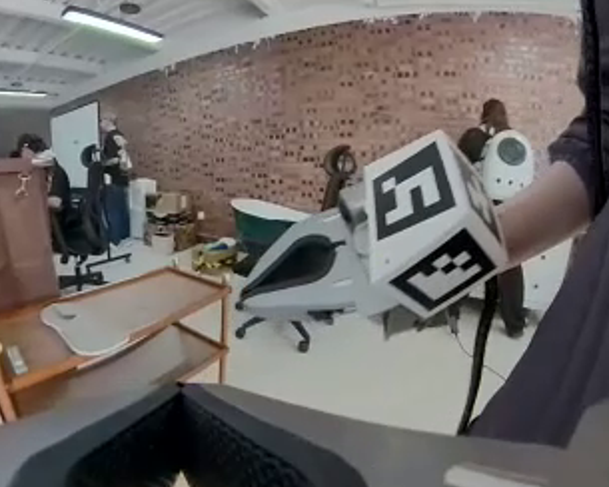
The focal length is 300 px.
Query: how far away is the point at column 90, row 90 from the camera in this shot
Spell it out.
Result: three hundred ninety-nine centimetres
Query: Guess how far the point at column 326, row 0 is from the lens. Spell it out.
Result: two hundred seventy-seven centimetres
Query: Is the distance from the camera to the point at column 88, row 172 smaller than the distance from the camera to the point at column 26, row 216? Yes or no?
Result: no
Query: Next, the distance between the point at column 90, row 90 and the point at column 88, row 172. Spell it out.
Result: three hundred eighty-eight centimetres
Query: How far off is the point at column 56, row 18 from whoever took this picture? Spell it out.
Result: one hundred ninety-eight centimetres
